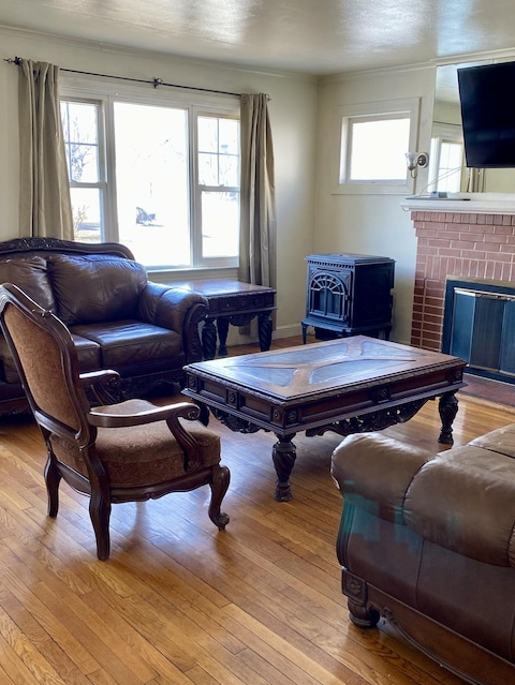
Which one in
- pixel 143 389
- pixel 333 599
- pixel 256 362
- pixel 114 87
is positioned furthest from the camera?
pixel 114 87

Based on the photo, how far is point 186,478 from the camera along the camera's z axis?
9.09 ft

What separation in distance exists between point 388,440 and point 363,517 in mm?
253

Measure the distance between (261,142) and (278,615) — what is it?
15.6 feet

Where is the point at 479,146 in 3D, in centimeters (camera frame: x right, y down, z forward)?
(164, -145, 502)

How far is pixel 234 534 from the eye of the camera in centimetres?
287

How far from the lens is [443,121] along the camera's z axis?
18.5 ft

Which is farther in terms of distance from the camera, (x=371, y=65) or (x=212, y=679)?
(x=371, y=65)

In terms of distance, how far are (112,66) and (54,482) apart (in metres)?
3.58

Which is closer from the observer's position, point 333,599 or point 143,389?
point 333,599

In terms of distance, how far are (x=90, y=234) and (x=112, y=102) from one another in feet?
3.36

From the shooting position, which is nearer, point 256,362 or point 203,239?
point 256,362

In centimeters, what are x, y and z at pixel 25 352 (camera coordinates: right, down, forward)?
(-88, 4, 263)

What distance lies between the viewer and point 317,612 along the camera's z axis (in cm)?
231

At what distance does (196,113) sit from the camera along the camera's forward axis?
19.3 feet

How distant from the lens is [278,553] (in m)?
2.71

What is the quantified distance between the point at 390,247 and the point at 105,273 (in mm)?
2582

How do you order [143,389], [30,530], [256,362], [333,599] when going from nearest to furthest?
1. [333,599]
2. [30,530]
3. [256,362]
4. [143,389]

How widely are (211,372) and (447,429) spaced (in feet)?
4.77

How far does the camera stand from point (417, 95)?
5692 millimetres

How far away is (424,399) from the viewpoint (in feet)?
11.9

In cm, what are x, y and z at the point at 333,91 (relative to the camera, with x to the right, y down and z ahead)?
(72, -236, 648)

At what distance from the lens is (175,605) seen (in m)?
2.36
